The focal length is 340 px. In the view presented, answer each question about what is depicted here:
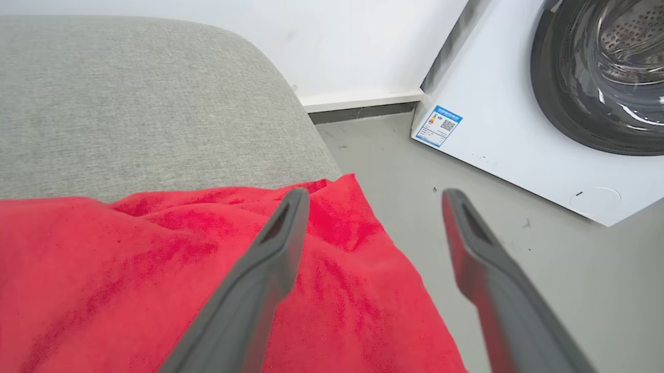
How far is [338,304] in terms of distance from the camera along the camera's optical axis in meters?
0.16

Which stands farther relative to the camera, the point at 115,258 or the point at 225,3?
the point at 225,3

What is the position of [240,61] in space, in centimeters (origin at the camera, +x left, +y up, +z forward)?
(8.9, 12.3, 33.5)

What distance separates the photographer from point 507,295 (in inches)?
2.62

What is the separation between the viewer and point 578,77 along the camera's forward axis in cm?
56.5

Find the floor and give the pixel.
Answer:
[618,293]

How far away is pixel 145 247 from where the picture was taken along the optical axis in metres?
0.15

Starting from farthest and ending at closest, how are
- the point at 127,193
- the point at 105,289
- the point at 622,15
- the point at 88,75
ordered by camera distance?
the point at 622,15, the point at 88,75, the point at 127,193, the point at 105,289

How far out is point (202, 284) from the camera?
0.15 metres

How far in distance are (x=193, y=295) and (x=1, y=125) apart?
17.0 cm

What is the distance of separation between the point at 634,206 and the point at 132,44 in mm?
1032

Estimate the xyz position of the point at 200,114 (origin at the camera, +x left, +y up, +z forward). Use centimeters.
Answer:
(9.8, 5.4, 26.1)

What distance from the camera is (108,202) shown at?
195 mm

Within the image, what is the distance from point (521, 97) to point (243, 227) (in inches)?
27.38

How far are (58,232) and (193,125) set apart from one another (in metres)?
0.13

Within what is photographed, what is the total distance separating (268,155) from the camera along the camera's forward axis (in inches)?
10.07

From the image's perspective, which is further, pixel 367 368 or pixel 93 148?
pixel 93 148

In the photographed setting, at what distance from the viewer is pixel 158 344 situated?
5.22 inches
